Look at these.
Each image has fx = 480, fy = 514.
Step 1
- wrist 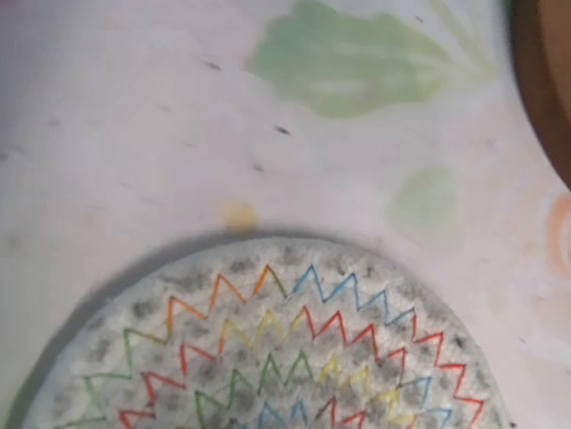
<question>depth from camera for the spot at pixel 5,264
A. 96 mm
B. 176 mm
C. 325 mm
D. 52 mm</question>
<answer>A</answer>
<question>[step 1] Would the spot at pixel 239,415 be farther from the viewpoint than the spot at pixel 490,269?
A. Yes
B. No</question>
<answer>B</answer>
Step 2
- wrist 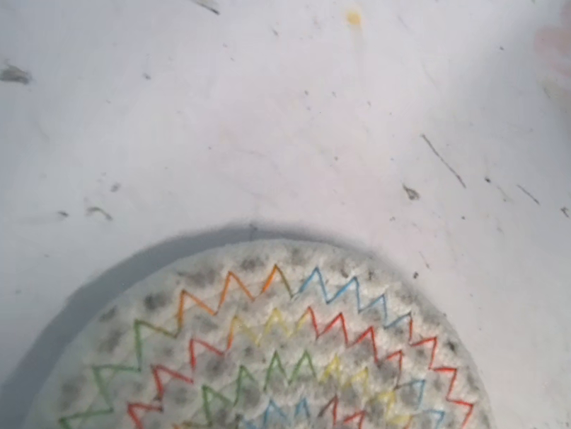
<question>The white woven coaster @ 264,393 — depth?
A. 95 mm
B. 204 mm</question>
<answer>A</answer>
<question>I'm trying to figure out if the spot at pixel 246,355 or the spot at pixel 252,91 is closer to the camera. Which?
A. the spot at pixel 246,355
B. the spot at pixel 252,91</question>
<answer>A</answer>
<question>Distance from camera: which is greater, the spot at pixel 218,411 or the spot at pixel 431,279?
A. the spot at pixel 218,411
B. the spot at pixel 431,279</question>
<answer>B</answer>
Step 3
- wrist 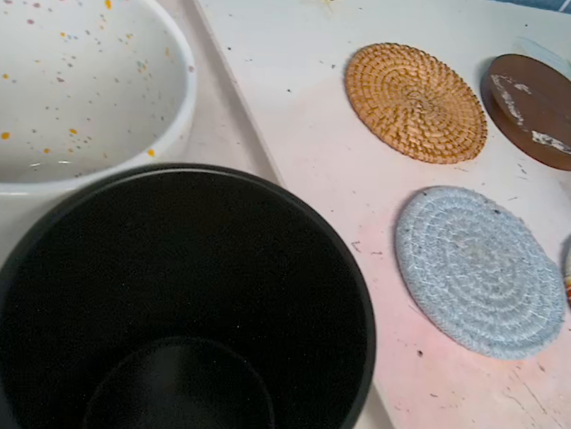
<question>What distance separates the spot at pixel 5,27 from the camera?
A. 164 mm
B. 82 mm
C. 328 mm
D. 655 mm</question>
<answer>A</answer>
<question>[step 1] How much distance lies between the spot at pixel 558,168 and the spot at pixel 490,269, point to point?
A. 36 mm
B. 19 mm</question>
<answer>A</answer>
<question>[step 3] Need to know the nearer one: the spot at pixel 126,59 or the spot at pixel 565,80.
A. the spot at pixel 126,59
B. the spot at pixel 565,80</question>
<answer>A</answer>
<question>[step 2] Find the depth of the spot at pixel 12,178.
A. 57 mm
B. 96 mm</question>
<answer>B</answer>
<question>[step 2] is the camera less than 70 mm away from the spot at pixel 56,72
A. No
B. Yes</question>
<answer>A</answer>
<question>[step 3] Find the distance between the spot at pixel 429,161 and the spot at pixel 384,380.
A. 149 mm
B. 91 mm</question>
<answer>A</answer>
